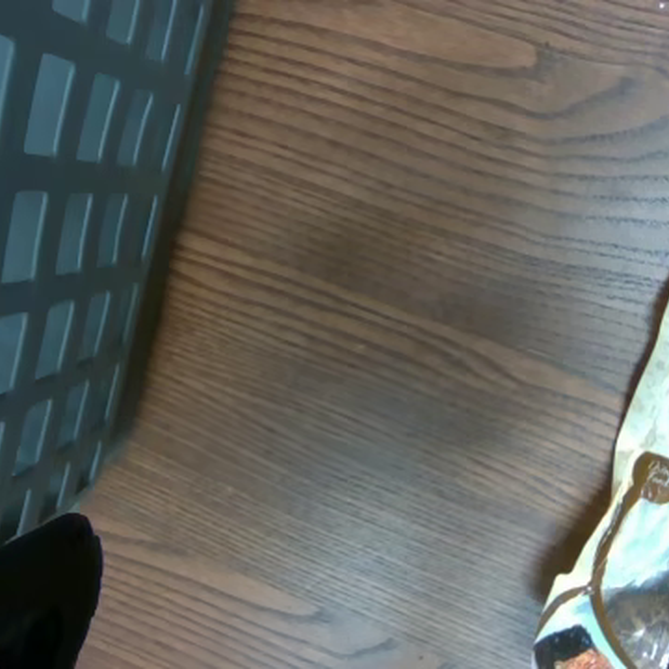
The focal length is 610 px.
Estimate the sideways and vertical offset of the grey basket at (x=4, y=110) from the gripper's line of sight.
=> Left 9.3 cm / up 5.8 cm.
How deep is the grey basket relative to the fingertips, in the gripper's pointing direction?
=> 7.7 cm.
